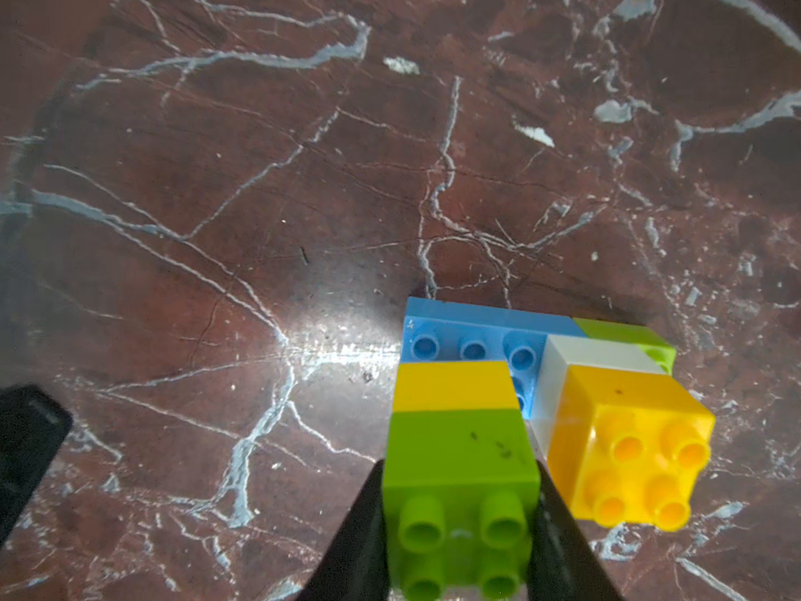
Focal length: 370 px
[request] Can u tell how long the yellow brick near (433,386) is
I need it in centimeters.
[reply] ~3.1 cm
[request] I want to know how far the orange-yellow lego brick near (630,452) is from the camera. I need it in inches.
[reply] ~3.6 in
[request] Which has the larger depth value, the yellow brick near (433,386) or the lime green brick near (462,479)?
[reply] The yellow brick
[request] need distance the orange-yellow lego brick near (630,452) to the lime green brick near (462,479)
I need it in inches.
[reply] ~1.8 in
